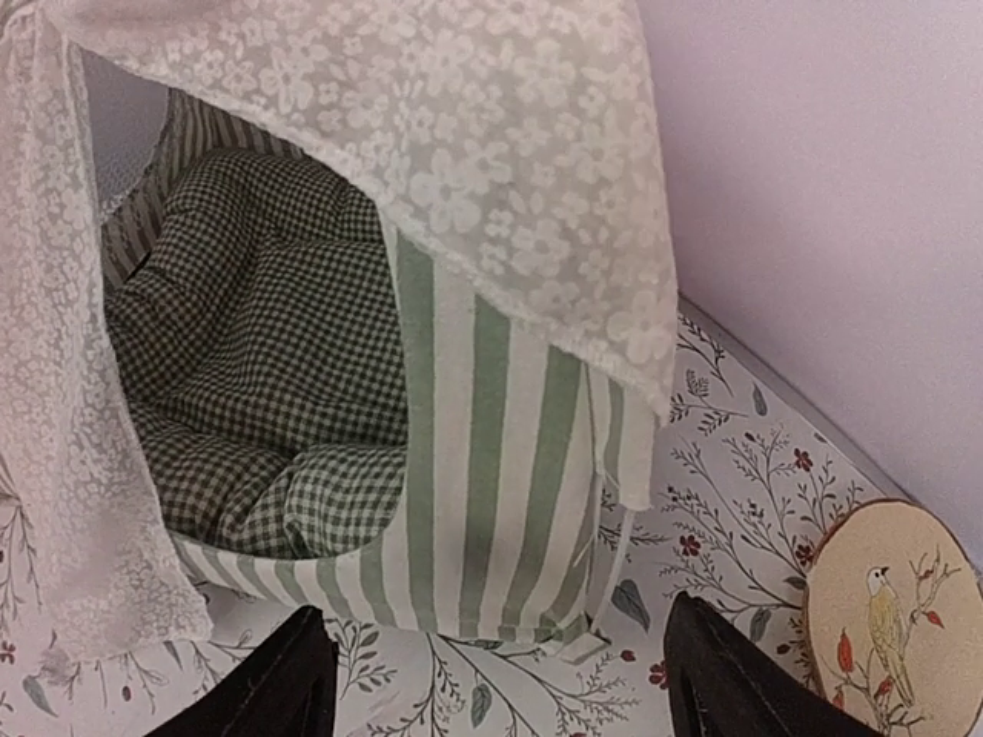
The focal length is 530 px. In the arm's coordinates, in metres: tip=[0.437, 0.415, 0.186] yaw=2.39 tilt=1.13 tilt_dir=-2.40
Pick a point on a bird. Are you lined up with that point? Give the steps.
Bird: at (891, 616)
Going straight down, the gripper lands at: (450, 689)
Offset right in the image ~ 0.293 m
Offset up in the image ~ 0.007 m
Image right, in the arm's axes = (cos(yaw), sin(yaw)) = (cos(2.39), sin(2.39)) = (-0.731, 0.683)
Image up, in the arm's axes = (-sin(yaw), cos(yaw)) = (-0.683, -0.731)
Move = offset right * image right + offset up * image up = 0.293 * (-0.731, 0.683) + 0.007 * (-0.683, -0.731) = (-0.219, 0.195) m
Goal = tip + move = (0.437, 0.415) + (-0.219, 0.195) = (0.218, 0.610) m
Length of the move = sqrt((-0.219)**2 + 0.195**2) = 0.293 m
Lined up (within 0.02 m)? 0.293 >= 0.02, so no
